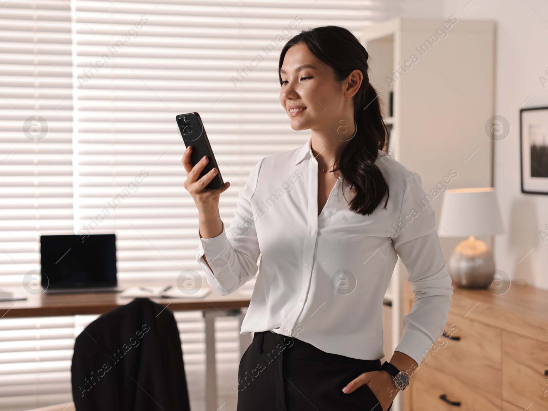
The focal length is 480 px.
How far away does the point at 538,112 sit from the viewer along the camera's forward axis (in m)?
2.37

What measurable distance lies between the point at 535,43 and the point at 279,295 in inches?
80.7

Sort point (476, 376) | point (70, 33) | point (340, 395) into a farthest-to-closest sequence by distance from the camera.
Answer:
point (70, 33) → point (476, 376) → point (340, 395)

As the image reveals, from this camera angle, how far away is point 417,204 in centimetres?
117

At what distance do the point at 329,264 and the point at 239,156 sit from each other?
80.5 inches

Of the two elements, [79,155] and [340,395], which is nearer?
[340,395]

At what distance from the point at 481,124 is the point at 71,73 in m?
2.43

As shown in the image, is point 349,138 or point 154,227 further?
point 154,227

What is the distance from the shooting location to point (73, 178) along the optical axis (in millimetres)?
2912

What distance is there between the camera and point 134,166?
9.70 ft

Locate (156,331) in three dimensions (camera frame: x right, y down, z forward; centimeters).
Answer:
(-33, 35, 135)

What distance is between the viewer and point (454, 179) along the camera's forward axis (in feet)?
9.02

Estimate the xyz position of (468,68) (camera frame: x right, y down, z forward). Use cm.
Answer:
(109, -77, 272)

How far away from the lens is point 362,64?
1252 mm

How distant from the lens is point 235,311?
7.70ft

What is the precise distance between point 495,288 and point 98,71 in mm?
2543

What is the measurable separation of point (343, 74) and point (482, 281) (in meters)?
1.64

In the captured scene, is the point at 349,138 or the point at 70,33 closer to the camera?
the point at 349,138

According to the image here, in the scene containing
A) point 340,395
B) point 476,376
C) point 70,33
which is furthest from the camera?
point 70,33

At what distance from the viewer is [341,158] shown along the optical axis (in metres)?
1.25

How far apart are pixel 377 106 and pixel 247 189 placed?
0.42m

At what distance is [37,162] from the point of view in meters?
2.86

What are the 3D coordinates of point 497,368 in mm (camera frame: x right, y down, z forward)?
(973, 708, 2108)
